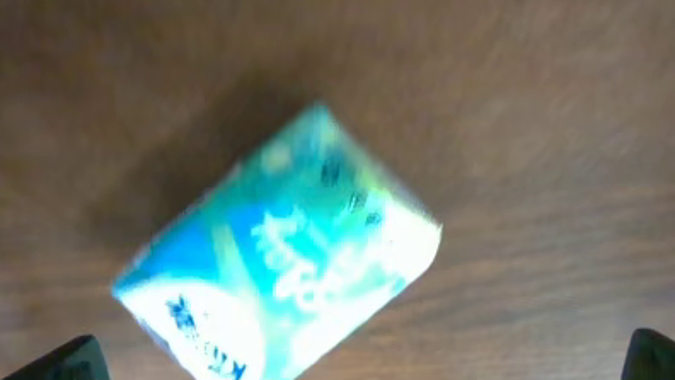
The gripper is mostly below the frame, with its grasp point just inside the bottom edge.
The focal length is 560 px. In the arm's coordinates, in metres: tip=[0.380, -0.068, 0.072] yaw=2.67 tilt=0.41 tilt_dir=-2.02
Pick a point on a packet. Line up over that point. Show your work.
Packet: pixel (305, 241)
Going straight down, the gripper lands at: (367, 287)
Offset right in the picture ≈ -0.016 m
Offset up in the picture ≈ 0.012 m
Picture right, in the arm's axes = (cos(yaw), sin(yaw)) = (cos(2.67), sin(2.67)) = (-0.891, 0.454)
Picture up, in the arm's axes = (-sin(yaw), cos(yaw)) = (-0.454, -0.891)
Move = offset right * picture right + offset up * picture up = -0.016 * (-0.891, 0.454) + 0.012 * (-0.454, -0.891) = (0.009, -0.018) m
New position = tip + move = (0.380, -0.068) + (0.009, -0.018) = (0.389, -0.086) m
Length of the move = sqrt(0.009^2 + (-0.018)^2) = 0.02012 m
Lined up to begin with (within 0.02 m)? 0.02012 >= 0.02, so no
